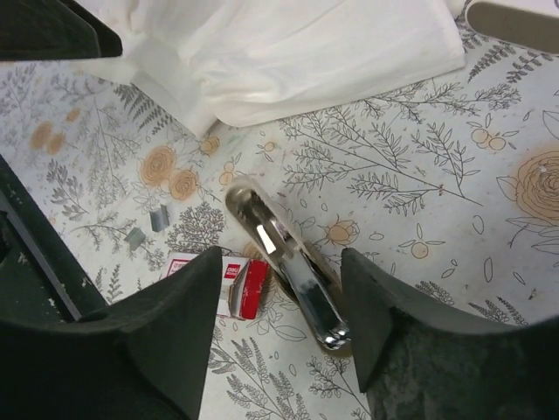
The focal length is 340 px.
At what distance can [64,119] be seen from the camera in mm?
401

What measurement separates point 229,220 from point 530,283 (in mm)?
186

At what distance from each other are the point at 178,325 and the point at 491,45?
0.24 metres

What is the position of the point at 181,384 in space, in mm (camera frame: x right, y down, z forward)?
(-27, 46, 91)

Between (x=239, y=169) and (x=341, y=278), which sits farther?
(x=239, y=169)

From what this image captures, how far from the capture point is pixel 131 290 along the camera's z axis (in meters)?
0.27

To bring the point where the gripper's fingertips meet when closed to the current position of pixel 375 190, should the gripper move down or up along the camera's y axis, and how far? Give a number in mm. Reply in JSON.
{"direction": "up", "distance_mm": 33}

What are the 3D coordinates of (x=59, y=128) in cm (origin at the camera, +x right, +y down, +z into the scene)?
(-26.2, -10.1, 39.8)

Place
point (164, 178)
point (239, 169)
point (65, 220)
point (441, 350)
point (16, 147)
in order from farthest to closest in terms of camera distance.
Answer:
point (16, 147) > point (65, 220) > point (164, 178) > point (239, 169) > point (441, 350)

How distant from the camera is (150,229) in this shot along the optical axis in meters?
0.28

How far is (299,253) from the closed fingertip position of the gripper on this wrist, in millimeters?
42

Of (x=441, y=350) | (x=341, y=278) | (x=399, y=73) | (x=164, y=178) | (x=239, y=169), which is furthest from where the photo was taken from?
(x=164, y=178)

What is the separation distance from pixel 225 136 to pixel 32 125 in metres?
0.31

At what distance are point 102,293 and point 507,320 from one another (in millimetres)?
286

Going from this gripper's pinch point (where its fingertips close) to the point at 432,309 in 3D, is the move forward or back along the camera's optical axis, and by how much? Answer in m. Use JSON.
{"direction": "back", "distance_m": 0.067}

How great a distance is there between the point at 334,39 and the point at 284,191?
0.11m

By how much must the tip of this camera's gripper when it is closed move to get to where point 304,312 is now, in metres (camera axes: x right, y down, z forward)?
(0.013, 0.036, 0.039)

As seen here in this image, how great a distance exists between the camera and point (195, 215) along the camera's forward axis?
26.9 cm

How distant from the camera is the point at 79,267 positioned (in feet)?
1.02

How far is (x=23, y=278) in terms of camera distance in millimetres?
333

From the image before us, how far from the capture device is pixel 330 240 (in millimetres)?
217

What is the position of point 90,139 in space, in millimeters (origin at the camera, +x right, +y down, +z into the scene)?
(-206, -80, 364)

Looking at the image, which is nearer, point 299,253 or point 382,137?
point 299,253

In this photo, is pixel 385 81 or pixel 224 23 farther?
pixel 224 23

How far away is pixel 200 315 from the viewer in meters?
0.11

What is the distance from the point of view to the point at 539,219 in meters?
0.17
